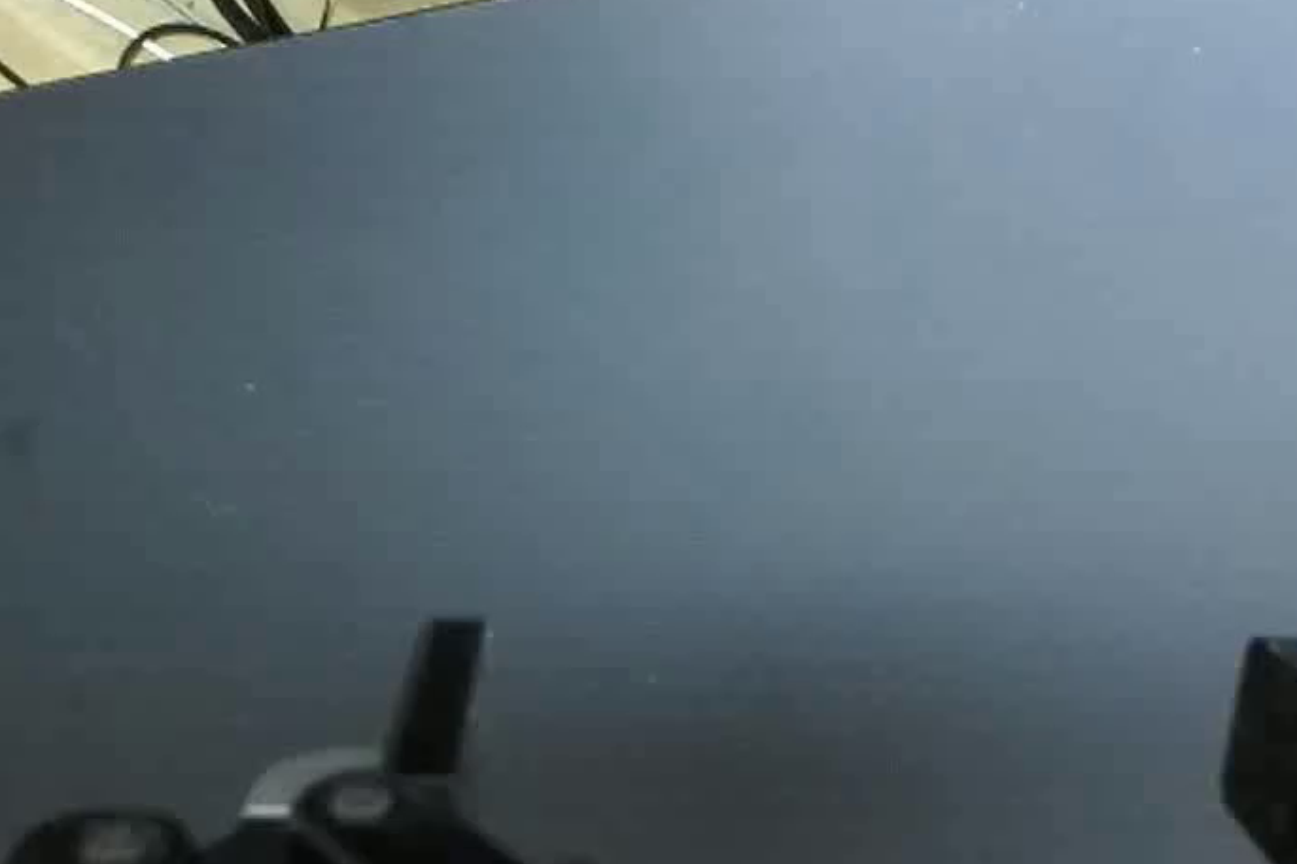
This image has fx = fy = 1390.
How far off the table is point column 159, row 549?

0.000 metres

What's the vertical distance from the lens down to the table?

0.459 metres

